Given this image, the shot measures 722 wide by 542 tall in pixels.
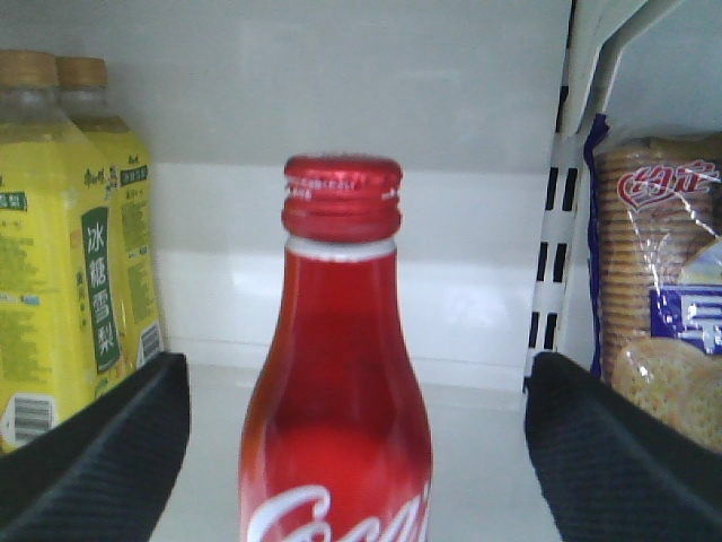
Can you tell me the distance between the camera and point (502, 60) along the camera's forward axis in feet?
1.12

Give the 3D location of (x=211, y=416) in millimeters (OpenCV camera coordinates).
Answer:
(-95, 104, 360)

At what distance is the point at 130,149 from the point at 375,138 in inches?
6.08

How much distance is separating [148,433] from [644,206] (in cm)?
26.5

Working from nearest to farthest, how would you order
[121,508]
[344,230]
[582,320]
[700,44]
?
1. [121,508]
2. [344,230]
3. [700,44]
4. [582,320]

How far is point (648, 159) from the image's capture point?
0.932ft

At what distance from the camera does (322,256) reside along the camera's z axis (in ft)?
0.40

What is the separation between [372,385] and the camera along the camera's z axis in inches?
5.01

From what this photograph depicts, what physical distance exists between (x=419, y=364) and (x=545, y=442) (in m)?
0.30

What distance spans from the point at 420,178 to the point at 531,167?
71 millimetres

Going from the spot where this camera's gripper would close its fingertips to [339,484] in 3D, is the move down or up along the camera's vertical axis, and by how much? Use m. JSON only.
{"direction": "down", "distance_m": 0.021}

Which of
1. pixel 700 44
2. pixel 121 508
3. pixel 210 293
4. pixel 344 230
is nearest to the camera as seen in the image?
pixel 121 508

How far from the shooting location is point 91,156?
0.30 meters

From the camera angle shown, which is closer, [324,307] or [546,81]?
[324,307]

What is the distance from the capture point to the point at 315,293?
125 millimetres

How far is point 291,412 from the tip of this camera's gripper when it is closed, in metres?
0.02

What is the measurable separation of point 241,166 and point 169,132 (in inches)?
2.08

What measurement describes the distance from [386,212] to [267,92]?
26.7cm

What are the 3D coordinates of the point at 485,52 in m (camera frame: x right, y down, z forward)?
(0.076, -0.122, 0.342)

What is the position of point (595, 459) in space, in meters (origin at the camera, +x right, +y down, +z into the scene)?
(0.039, 0.034, 0.095)

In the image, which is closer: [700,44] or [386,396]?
[386,396]

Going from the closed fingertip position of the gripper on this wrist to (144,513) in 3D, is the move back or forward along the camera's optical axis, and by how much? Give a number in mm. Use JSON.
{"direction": "back", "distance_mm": 21}

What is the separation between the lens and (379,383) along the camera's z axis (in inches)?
5.05

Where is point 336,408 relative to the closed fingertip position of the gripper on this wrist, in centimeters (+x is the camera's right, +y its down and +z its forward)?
(-0.5, 0.4, 0.4)

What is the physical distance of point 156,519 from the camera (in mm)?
105

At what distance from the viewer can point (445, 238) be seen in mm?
378

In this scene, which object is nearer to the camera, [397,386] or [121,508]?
[121,508]
